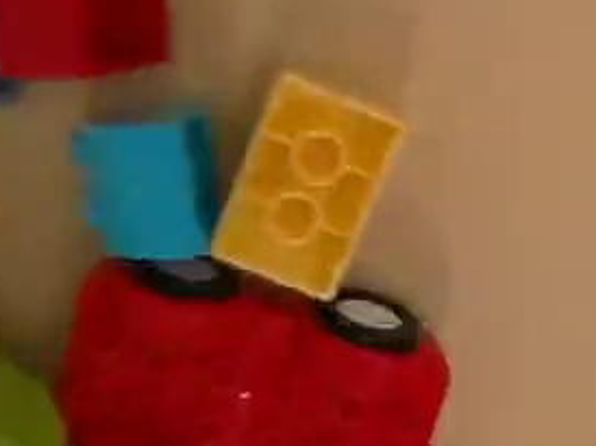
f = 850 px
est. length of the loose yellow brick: 1.9 inches
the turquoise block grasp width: 1.3 inches
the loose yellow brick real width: 1.3 inches
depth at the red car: 8.3 inches
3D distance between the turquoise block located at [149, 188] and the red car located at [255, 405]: 2.4 inches
